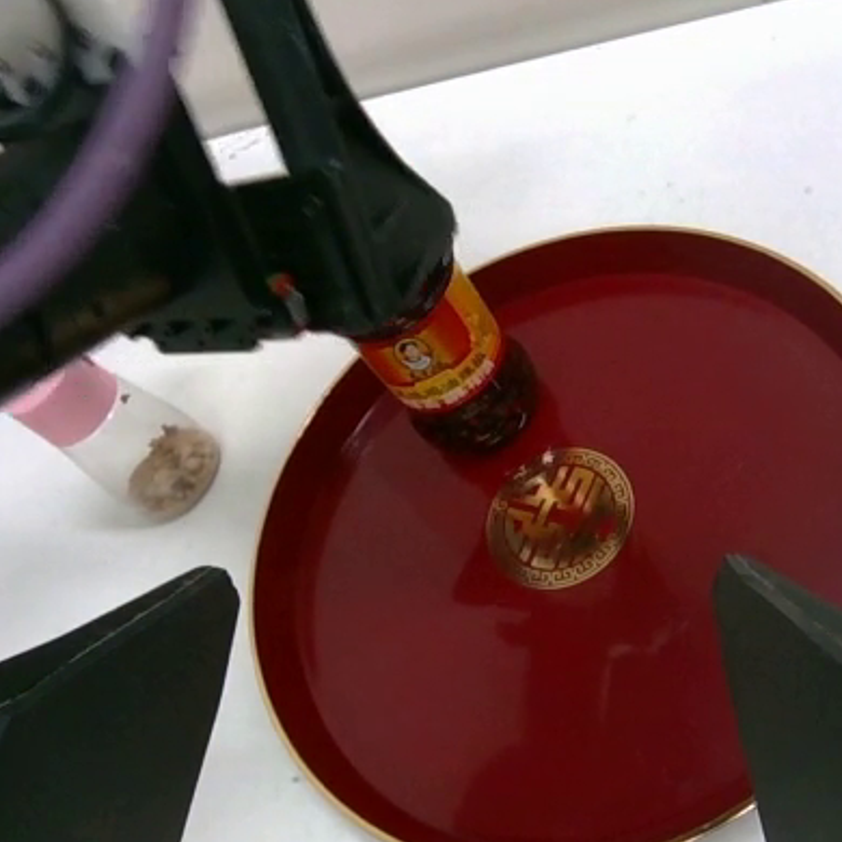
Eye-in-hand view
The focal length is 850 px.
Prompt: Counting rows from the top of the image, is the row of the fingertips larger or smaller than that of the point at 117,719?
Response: Smaller

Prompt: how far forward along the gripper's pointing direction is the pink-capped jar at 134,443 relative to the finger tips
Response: Approximately 9.0 inches

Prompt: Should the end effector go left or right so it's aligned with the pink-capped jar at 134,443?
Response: Left

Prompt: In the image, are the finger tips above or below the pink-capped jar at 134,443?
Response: Below

